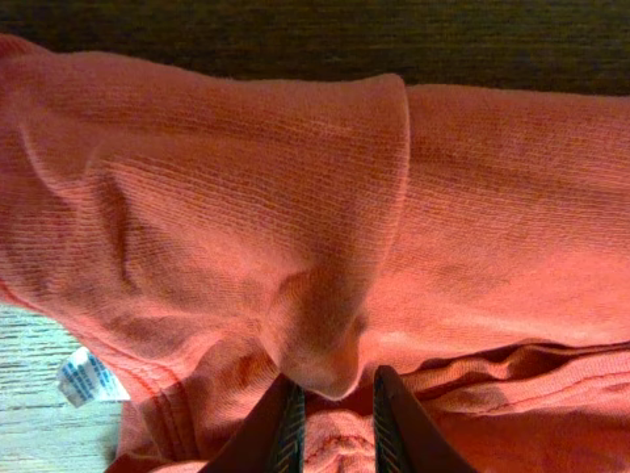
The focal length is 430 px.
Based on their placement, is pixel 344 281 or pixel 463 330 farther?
pixel 463 330

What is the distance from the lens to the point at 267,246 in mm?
65

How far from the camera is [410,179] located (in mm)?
62

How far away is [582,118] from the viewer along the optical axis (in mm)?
64

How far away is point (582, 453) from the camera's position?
0.401 feet

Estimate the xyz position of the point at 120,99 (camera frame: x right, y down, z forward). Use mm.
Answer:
(-27, -19, 60)

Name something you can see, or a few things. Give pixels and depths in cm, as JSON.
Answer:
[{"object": "shirt", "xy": [314, 355], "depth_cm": 8.3}, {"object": "small white label", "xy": [88, 379], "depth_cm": 11.7}]

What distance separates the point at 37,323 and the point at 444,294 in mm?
112

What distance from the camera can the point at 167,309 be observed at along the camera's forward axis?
78 millimetres

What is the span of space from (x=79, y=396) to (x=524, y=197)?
0.122 m

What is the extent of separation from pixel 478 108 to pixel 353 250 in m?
0.029

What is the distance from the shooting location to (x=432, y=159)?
62 mm

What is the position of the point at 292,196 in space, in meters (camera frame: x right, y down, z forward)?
(-0.003, -0.006, 0.060)

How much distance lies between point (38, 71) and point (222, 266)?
0.038 metres

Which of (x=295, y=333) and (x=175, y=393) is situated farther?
(x=175, y=393)

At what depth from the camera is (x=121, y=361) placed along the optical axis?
0.090 m

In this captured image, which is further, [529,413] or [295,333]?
[529,413]

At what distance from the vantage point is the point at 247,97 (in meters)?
0.062
